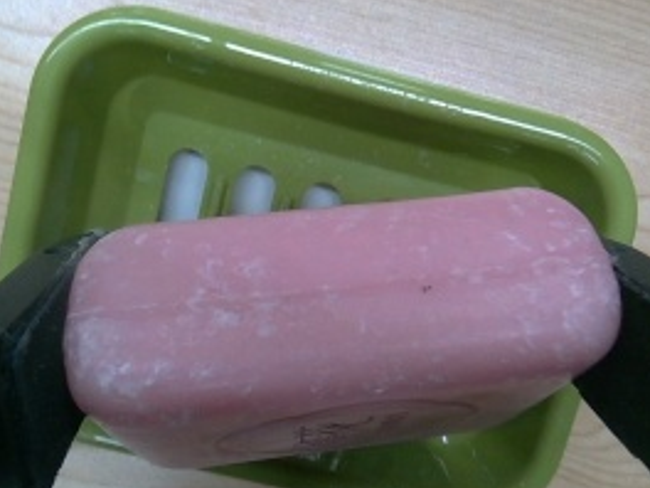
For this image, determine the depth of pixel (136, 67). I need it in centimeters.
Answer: 11cm.
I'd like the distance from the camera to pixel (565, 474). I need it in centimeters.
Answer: 16cm.
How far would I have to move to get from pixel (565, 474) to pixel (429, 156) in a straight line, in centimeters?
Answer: 10cm.
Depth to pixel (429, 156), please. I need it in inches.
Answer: 5in.
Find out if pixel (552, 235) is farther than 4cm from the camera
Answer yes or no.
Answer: Yes.
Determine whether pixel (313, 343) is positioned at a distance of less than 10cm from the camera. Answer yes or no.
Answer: Yes.
